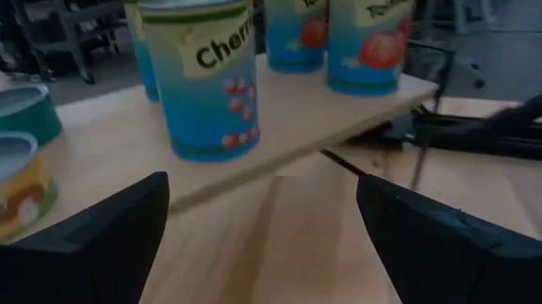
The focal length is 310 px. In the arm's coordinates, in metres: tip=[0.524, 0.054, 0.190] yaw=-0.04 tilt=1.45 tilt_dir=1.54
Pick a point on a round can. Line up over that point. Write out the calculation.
Round can: at (197, 21)
Where the gripper would land: below the picture
Error right in the picture ≈ -0.031 m
Error up in the picture ≈ 0.076 m
Picture right, in the arm's axes = (cos(yaw), sin(yaw)) = (cos(-0.04), sin(-0.04)) = (0.999, -0.040)
Picture up, in the arm's axes = (-sin(yaw), cos(yaw)) = (0.040, 0.999)
Move = error right * picture right + error up * picture up = -0.031 * (0.999, -0.040) + 0.076 * (0.040, 0.999) = (-0.028, 0.077) m
Goal = tip + move = (0.524, 0.054) + (-0.028, 0.077) = (0.496, 0.131) m
Length of the move = sqrt((-0.028)^2 + 0.077^2) = 0.082 m
Already lined up (within 0.02 m)? 0.082 >= 0.02, so no
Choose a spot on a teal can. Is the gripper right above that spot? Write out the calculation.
Teal can: at (17, 109)
Where the gripper would land: below the picture
Error right in the picture ≈ -0.178 m
Error up in the picture ≈ 0.118 m
Picture right, in the arm's axes = (cos(yaw), sin(yaw)) = (cos(-0.04), sin(-0.04)) = (0.999, -0.040)
Picture up, in the arm's axes = (-sin(yaw), cos(yaw)) = (0.040, 0.999)
Move = error right * picture right + error up * picture up = -0.178 * (0.999, -0.040) + 0.118 * (0.040, 0.999) = (-0.173, 0.125) m
Goal = tip + move = (0.524, 0.054) + (-0.173, 0.125) = (0.351, 0.179) m
Length of the move = sqrt((-0.173)^2 + 0.125^2) = 0.213 m
Lined up (within 0.02 m)? 0.213 >= 0.02, so no
